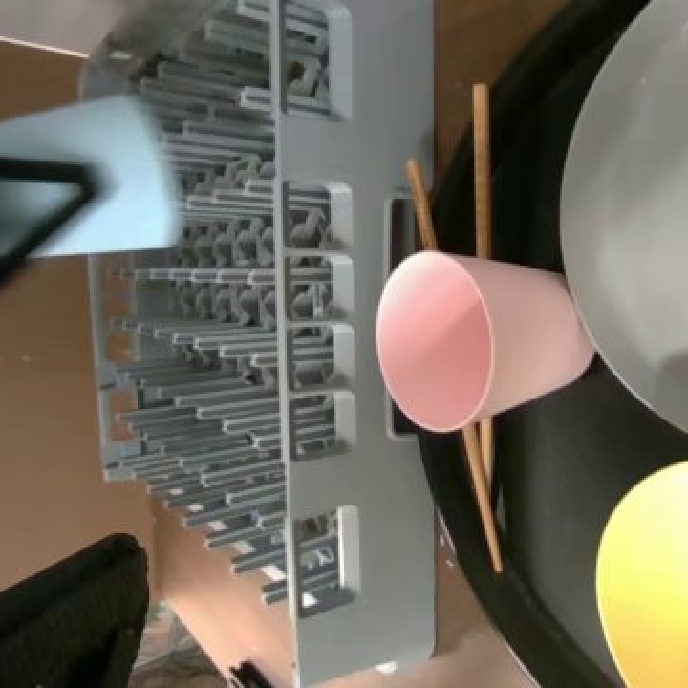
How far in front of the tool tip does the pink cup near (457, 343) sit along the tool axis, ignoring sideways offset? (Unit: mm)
201 millimeters.
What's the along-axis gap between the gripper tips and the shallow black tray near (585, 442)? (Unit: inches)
7.5 inches.
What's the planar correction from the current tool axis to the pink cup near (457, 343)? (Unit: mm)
8 millimeters to the right, 53 millimeters down.
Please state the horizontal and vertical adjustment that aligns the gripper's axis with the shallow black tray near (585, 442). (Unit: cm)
7.2 centimeters to the right, 10.3 centimeters down.
